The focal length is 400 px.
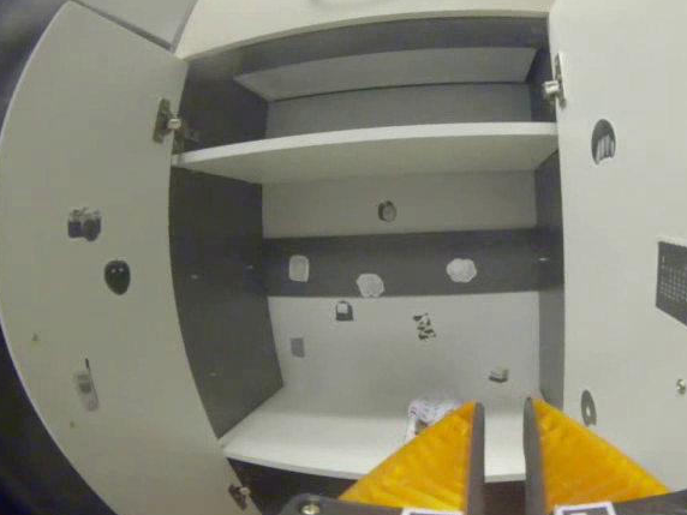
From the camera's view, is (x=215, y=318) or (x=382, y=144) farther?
(x=215, y=318)

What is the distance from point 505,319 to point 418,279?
0.554 ft

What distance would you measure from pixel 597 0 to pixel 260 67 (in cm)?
46.5

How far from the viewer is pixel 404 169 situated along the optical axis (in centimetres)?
59.0

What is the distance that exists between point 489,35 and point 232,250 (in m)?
0.520

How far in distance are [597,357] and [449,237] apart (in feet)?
1.357

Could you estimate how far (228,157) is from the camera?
0.466 metres

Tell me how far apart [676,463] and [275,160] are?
525 millimetres

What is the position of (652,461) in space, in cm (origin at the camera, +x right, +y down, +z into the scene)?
(15.3, 13.7, 13.4)

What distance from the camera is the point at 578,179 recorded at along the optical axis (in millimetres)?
264

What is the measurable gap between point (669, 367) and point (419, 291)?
518mm

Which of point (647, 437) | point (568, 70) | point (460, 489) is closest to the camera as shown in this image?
point (460, 489)

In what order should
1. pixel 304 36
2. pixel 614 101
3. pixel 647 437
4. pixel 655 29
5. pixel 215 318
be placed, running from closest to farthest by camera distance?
1. pixel 655 29
2. pixel 647 437
3. pixel 614 101
4. pixel 304 36
5. pixel 215 318

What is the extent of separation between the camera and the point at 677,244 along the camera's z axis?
0.406 feet

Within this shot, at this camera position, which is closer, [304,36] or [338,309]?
[304,36]

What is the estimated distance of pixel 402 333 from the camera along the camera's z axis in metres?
0.661

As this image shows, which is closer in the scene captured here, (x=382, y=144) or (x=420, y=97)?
(x=382, y=144)

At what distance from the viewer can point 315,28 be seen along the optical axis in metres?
0.394

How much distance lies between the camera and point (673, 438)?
0.118m

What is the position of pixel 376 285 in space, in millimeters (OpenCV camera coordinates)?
(56, 54, 670)

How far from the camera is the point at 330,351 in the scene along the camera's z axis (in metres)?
0.705

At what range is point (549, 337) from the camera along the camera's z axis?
491 mm

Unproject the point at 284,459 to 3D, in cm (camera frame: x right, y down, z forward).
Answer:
(-10.7, 29.8, 45.8)
